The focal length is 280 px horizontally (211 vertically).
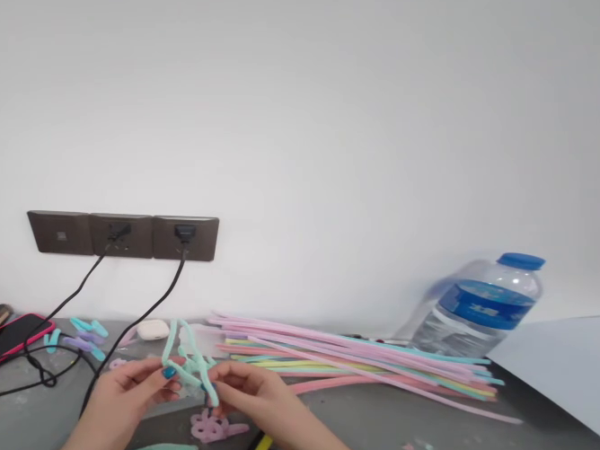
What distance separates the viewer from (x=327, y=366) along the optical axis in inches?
15.52

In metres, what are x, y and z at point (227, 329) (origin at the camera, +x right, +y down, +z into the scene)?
(-0.097, 0.211, 0.414)

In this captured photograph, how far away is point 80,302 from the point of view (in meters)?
0.36

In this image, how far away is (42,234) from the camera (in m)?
0.28

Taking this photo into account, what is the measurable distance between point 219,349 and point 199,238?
21.2 centimetres

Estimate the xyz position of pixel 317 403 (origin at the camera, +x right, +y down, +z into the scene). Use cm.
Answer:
(2.6, 28.5, 35.3)

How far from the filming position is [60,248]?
0.30m

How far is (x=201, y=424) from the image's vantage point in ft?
0.88

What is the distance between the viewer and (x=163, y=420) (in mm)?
259

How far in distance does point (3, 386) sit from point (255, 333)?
361 millimetres

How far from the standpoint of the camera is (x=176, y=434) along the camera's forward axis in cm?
25.3

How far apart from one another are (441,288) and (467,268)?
4.5 centimetres

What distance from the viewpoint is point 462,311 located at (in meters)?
0.46

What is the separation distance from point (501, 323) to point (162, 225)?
0.43 metres

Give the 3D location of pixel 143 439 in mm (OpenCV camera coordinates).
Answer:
(-147, 308, 233)

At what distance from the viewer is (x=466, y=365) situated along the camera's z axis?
43.3cm
